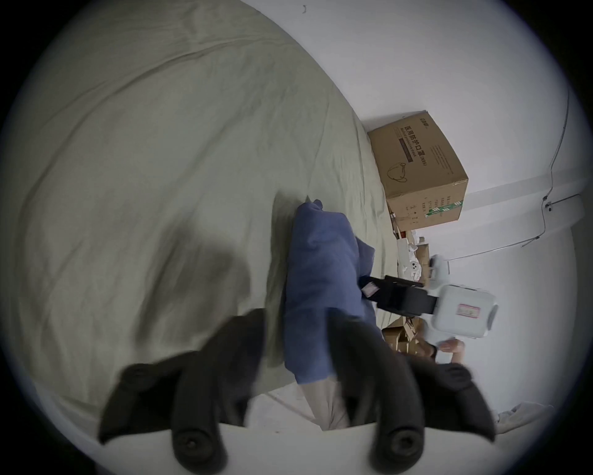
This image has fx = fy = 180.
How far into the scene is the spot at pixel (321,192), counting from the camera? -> 265 mm.
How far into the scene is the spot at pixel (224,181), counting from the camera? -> 135 mm.
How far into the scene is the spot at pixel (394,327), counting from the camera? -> 1238 mm.
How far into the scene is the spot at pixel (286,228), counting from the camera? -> 187 mm.
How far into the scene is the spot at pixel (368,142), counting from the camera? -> 934 mm.
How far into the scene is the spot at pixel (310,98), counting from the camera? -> 342 mm.
